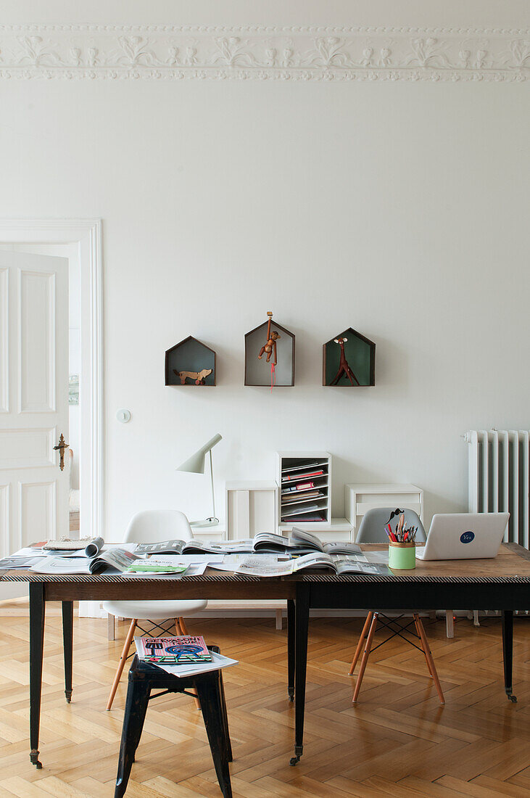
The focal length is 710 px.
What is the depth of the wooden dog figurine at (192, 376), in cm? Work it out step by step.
Edges: (173, 372), (212, 372)
Actual size ≈ 25.3 cm
Apparent size = 212 − 173 = 39 px
Depth = focal length × actual size ÷ apparent size = 710 × 25.3 ÷ 39 = 460.6 cm
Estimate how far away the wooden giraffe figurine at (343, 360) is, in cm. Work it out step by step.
Edges: (336, 338), (336, 385)
Actual size ≈ 30.4 cm
Apparent size = 385 − 338 = 47 px
Depth = focal length × actual size ÷ apparent size = 710 × 30.4 ÷ 47 = 459.2 cm
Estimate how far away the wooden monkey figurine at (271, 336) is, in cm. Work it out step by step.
Edges: (270, 312), (260, 359)
Actual size ≈ 31.5 cm
Apparent size = √((270 − 260)² + (359 − 312)²) = 48 px
Depth = focal length × actual size ÷ apparent size = 710 × 31.5 ÷ 48 = 465.9 cm
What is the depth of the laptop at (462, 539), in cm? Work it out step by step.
Edges: (416, 548), (500, 546)
Actual size ≈ 34.0 cm
Apparent size = √((500 − 416)² + (548 − 546)²) = 84 px
Depth = focal length × actual size ÷ apparent size = 710 × 34.0 ÷ 84 = 287.4 cm
